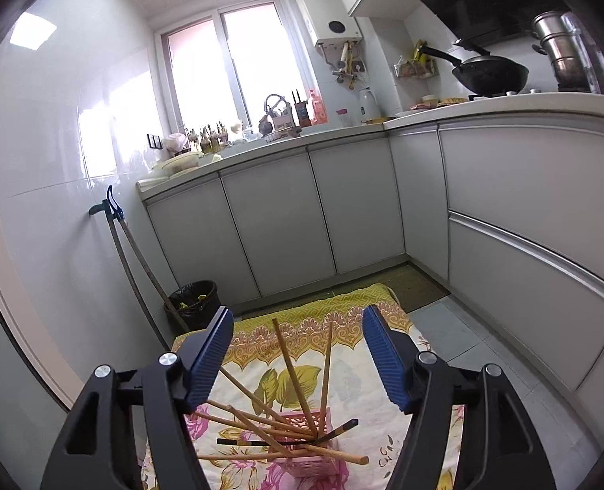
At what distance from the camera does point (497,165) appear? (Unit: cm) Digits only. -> 47.5
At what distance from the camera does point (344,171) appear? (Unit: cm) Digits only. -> 106.5
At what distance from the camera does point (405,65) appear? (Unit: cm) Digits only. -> 103.3
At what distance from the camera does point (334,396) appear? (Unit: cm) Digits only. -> 36.4
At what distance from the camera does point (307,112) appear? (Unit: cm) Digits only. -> 144.6
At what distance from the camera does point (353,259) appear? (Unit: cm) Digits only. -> 121.8
